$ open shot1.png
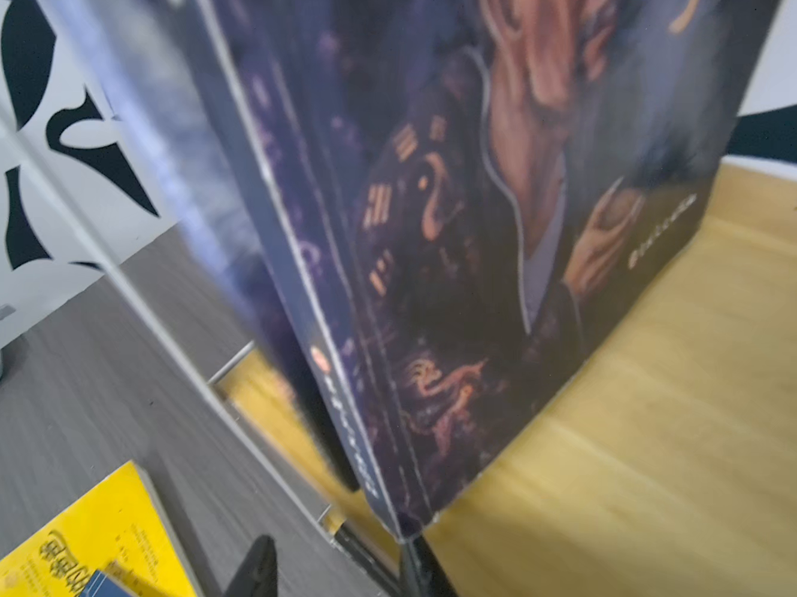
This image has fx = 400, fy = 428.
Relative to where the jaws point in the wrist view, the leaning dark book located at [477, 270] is 0.059 m up.
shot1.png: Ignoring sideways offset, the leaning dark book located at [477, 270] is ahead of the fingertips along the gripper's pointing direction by 0.016 m.
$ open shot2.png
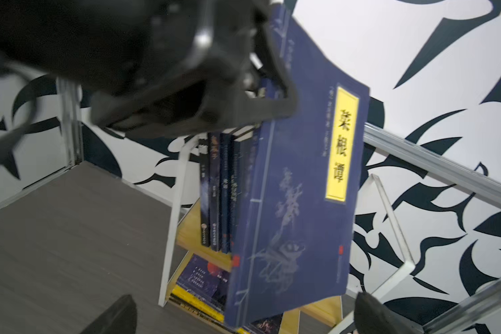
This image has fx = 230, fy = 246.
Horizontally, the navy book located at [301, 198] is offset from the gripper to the right.
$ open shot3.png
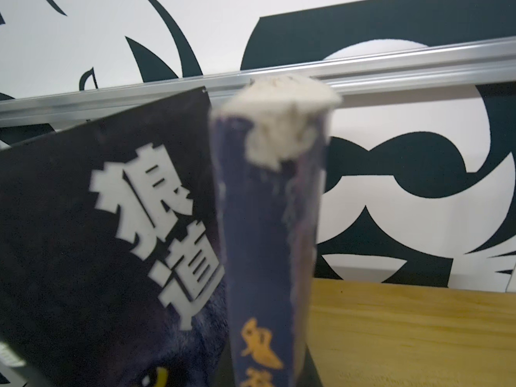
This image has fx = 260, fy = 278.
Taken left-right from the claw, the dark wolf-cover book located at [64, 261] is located 0.081 m left.
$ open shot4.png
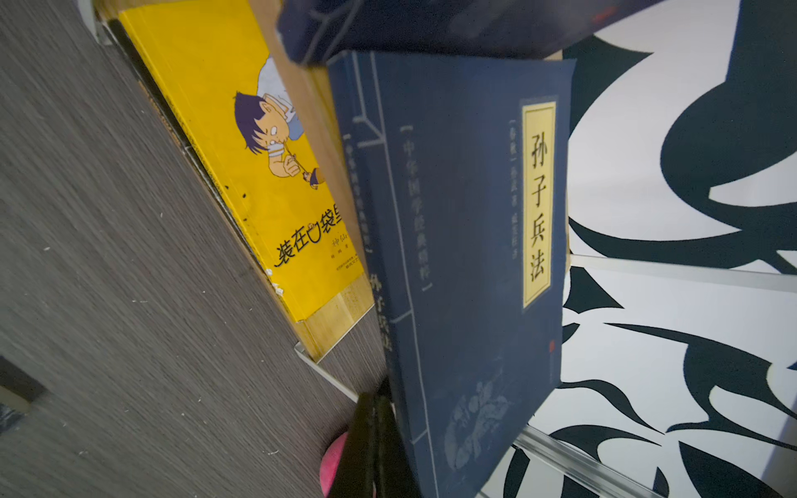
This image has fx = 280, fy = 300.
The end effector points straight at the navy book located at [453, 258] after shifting 0.027 m right and 0.040 m up.
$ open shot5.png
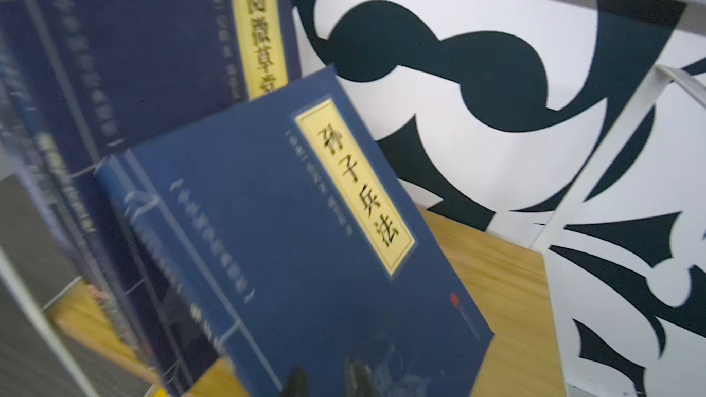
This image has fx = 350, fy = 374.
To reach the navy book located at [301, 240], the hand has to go left.
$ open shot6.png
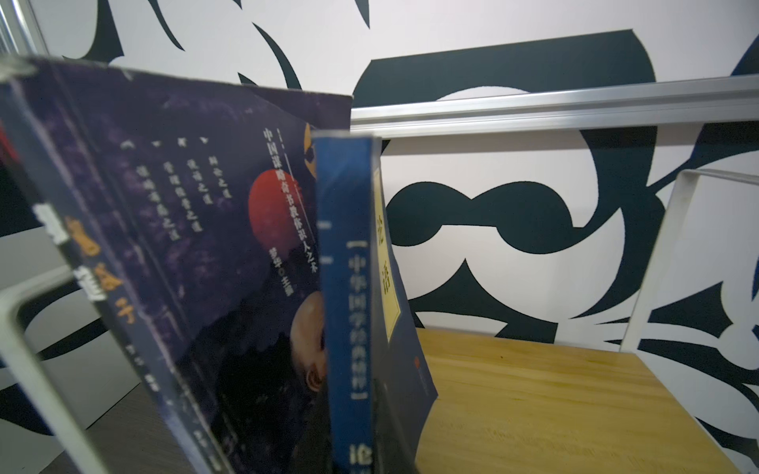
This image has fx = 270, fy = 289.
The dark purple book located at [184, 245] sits 0.074 m from the gripper's fingertips.
